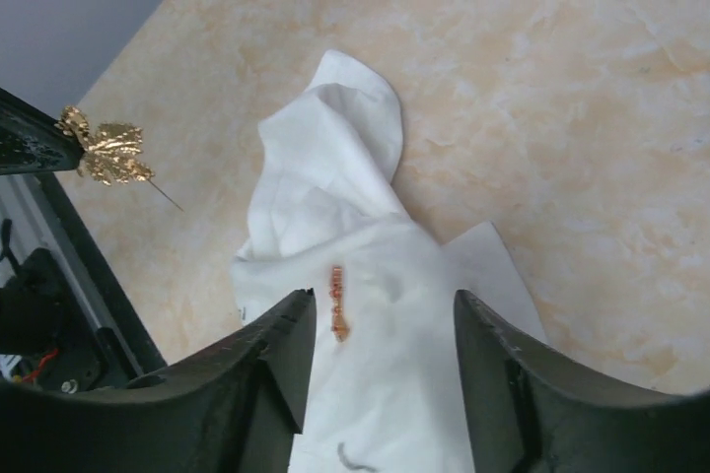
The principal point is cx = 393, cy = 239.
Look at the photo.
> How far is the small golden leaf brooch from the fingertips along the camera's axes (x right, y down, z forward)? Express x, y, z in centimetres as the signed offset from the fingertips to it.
[-12.1, -6.0, 3.3]
